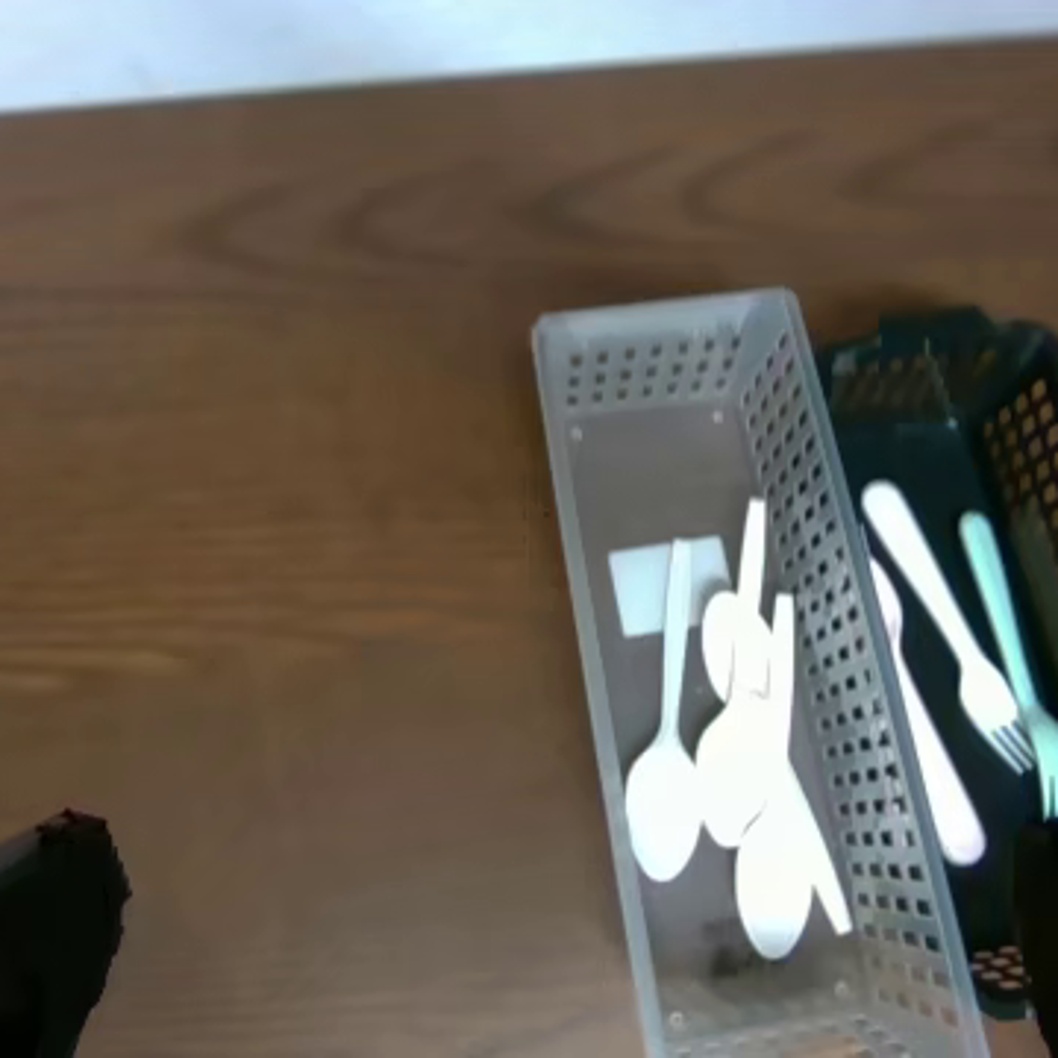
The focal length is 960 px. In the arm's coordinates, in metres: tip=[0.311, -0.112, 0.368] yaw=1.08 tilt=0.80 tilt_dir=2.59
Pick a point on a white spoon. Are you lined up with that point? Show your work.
White spoon: at (662, 780)
Going straight down, the gripper lands at: (502, 867)
Offset right in the picture ≈ 0.076 m
Offset up in the picture ≈ 0.041 m
Picture right, in the arm's axes = (cos(yaw), sin(yaw)) = (cos(1.08), sin(1.08)) = (0.471, 0.882)
Picture up, in the arm's axes = (-sin(yaw), cos(yaw)) = (-0.882, 0.471)
Move = offset right × picture right + offset up × picture up = 0.076 × (0.471, 0.882) + 0.041 × (-0.882, 0.471) = (0.000, 0.086) m
Target = tip + move = (0.311, -0.112) + (0.000, 0.086) = (0.311, -0.026) m
Distance to move = √(0.000² + 0.086²) = 0.086 m
Lined up (within 0.02 m)? 0.086 ≥ 0.02, so no
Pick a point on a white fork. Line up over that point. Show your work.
White fork: at (991, 703)
Going straight down, the gripper lands at: (502, 867)
Offset right in the picture ≈ 0.240 m
Offset up in the picture ≈ 0.079 m
Picture right, in the arm's axes = (cos(yaw), sin(yaw)) = (cos(1.08), sin(1.08)) = (0.471, 0.882)
Picture up, in the arm's axes = (-sin(yaw), cos(yaw)) = (-0.882, 0.471)
Move = offset right × picture right + offset up × picture up = 0.240 × (0.471, 0.882) + 0.079 × (-0.882, 0.471) = (0.043, 0.249) m
Target = tip + move = (0.311, -0.112) + (0.043, 0.249) = (0.354, 0.137) m
Distance to move = √(0.043² + 0.249²) = 0.253 m
Lined up before the move (within 0.02 m)? 0.253 ≥ 0.02, so no
